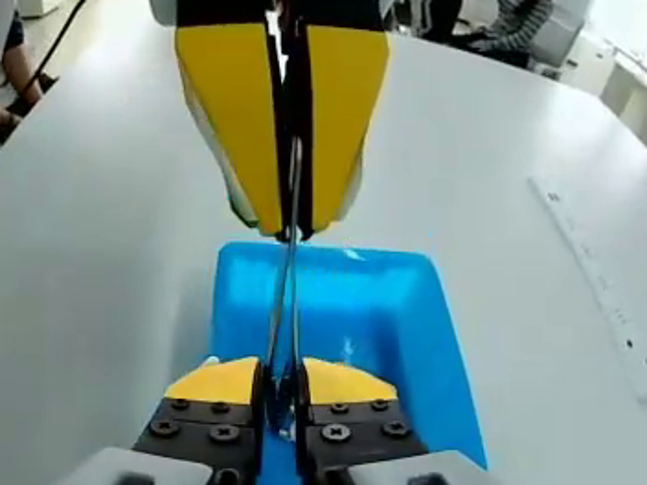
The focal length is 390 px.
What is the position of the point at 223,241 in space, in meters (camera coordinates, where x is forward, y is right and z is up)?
(0.266, -0.070, 0.000)

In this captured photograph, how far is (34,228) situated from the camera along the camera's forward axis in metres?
0.23

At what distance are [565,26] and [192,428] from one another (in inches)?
96.81

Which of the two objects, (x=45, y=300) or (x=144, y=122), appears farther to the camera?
(x=144, y=122)

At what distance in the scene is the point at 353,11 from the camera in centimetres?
8.3

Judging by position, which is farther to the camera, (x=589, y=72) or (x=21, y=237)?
(x=589, y=72)

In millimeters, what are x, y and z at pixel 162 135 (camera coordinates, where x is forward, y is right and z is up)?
(327, -148, 97)

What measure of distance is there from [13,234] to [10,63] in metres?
0.78

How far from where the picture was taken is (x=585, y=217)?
39.9 cm

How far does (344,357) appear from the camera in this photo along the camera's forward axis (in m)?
0.23

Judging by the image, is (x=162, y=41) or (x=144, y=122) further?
(x=162, y=41)

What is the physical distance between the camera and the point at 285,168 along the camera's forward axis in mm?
81

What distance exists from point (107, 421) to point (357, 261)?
16.3 centimetres

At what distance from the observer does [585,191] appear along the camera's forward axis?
443 mm

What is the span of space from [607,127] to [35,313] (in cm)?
99.7

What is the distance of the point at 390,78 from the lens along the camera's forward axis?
1.720ft

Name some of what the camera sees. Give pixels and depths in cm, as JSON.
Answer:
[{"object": "container", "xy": [372, 309], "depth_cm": 24.5}]

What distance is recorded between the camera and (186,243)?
256mm
